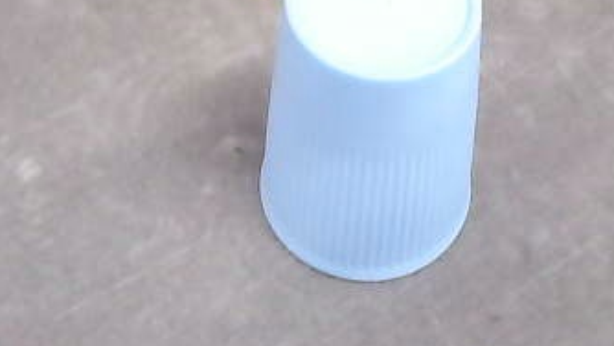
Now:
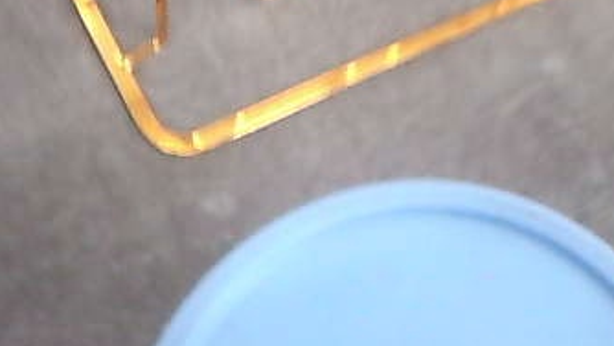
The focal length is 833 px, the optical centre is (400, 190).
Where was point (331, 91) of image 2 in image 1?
out of view
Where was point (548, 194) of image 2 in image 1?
[527, 0]
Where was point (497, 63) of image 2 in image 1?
out of view
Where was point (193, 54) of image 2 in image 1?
out of view
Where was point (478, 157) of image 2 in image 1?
out of view
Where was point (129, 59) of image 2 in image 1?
out of view
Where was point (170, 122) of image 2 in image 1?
out of view
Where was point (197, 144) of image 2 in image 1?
out of view
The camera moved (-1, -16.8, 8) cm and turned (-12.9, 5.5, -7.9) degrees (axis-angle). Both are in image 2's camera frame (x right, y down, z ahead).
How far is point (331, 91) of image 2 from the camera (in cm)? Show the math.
In image 1: out of view, so can't triangulate
Depth: about 27.5 cm
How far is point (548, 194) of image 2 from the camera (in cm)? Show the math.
In image 1: (527, 0)
Lens distortion: small
Corrected for the turn = (527, 0) rotated by (12.9, -5.5, 7.9) degrees = (493, -192)
Parallax in y = -192 - 194 = -386 px
Pixels from centre = -192 - 190 = -382 px
Depth = (focal length * move down - pixels from centre * move ahead) / parallax = (833 * (-16.8) - (-382) * 8) / (-386) = (-13994.4 - (-3056)) / (-386) = -10938.4 / (-386) = 28.3 cm
